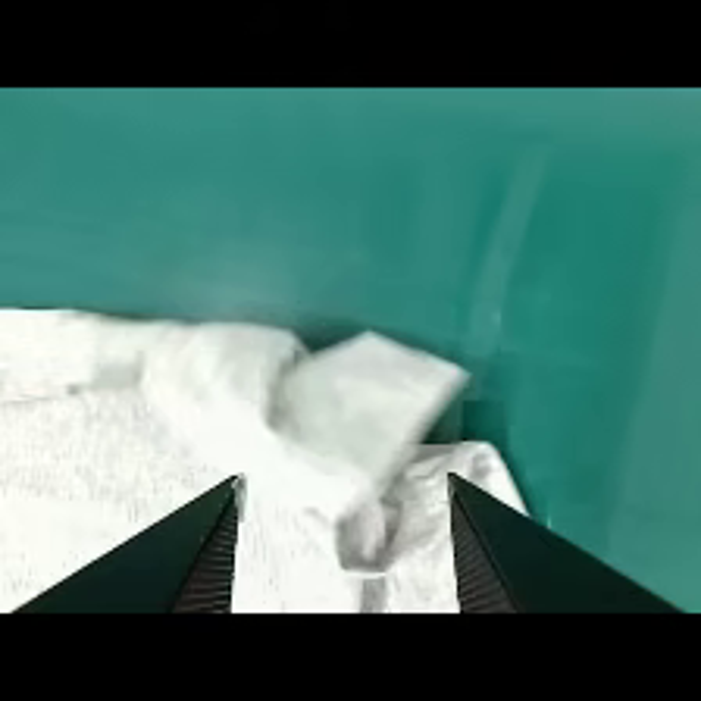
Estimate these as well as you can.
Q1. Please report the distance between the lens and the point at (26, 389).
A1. 36.7cm

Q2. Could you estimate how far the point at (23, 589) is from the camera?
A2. 35.9cm

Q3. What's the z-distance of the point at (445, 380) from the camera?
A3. 32.5cm

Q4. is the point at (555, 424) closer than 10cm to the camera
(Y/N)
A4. N

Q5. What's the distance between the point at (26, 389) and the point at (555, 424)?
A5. 26.1cm

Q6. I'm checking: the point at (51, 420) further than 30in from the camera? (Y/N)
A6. N

